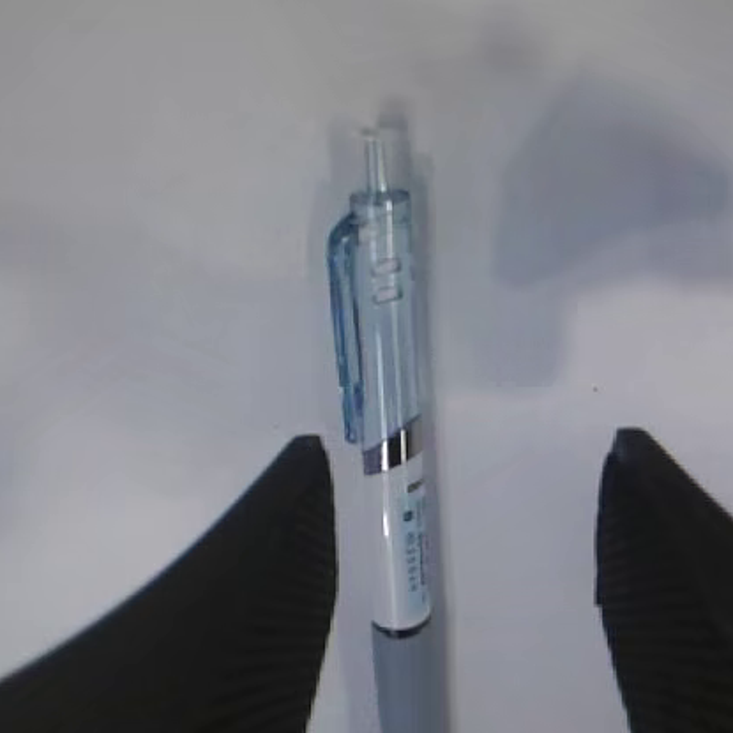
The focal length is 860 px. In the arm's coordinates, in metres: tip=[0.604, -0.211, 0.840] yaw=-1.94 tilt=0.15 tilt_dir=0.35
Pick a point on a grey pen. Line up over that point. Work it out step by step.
Grey pen: pixel (371, 239)
Going straight down, the gripper lands at: (479, 334)
Gap right in the picture ≈ -0.019 m
Gap up in the picture ≈ 0.019 m
Picture right, in the arm's axes = (cos(yaw), sin(yaw)) = (cos(-1.94), sin(-1.94)) = (-0.361, -0.933)
Picture up, in the arm's axes = (-sin(yaw), cos(yaw)) = (0.933, -0.361)
Move = gap right × picture right + gap up × picture up = -0.019 × (-0.361, -0.933) + 0.019 × (0.933, -0.361) = (0.025, 0.011) m
Goal = tip + move = (0.604, -0.211) + (0.025, 0.011) = (0.629, -0.200) m
Distance to move = √(0.025² + 0.011²) = 0.027 m
Lined up before moving (within 0.02 m)? 0.027 ≥ 0.02, so no
